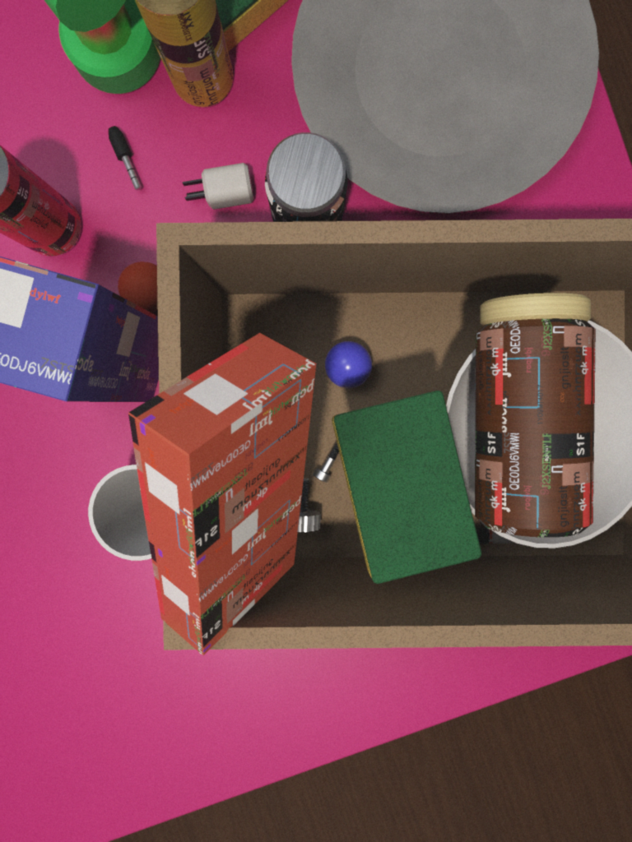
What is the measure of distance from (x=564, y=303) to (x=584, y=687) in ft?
4.276

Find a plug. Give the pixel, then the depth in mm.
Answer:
(123,153), 520 mm

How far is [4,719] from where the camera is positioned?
54.8 cm

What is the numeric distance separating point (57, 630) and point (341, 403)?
0.326 m

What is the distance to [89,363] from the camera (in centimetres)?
37.0

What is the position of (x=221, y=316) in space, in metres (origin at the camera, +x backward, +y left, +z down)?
(-0.533, 0.083, -0.091)

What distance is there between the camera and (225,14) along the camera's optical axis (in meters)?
0.493

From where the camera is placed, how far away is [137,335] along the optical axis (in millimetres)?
445

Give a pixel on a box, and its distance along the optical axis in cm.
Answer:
(74, 338), 35.1 cm

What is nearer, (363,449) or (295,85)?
(363,449)

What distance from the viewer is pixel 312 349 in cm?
53.5

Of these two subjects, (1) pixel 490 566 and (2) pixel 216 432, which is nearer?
(2) pixel 216 432

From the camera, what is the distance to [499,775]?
4.544 feet

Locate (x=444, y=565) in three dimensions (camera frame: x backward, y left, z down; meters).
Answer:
(-0.400, -0.085, 0.095)

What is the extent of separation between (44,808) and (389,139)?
0.671m

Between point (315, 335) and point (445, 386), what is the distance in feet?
0.403

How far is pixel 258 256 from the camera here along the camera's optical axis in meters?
0.396

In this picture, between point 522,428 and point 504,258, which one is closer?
point 522,428

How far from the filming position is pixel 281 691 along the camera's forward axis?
54.7 cm
